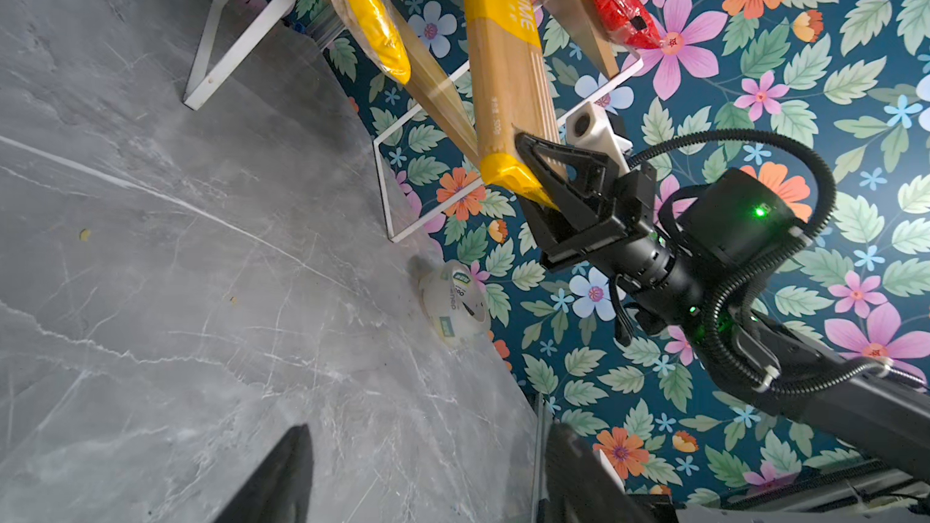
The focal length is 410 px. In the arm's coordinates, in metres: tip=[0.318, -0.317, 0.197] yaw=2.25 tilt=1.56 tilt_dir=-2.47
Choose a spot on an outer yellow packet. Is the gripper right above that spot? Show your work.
Outer yellow packet: at (512, 100)
Going straight down, the gripper lands: below the image
Offset right in the image ≈ 0.030 m
Offset up in the image ≈ 0.261 m
Image right, in the arm's axes = (cos(yaw), sin(yaw)) = (cos(2.25), sin(2.25)) = (-0.628, 0.778)
Image up, in the arm's axes = (-sin(yaw), cos(yaw)) = (-0.778, -0.628)
Move = offset right · image right + offset up · image up = 0.030 · (-0.628, 0.778) + 0.261 · (-0.778, -0.628) = (-0.222, -0.141) m
Target = tip + move = (0.318, -0.317) + (-0.222, -0.141) = (0.096, -0.458) m
Distance to move = √((-0.222)² + (-0.141)²) = 0.263 m
Lined up (within 0.02 m)? 0.263 ≥ 0.02, so no
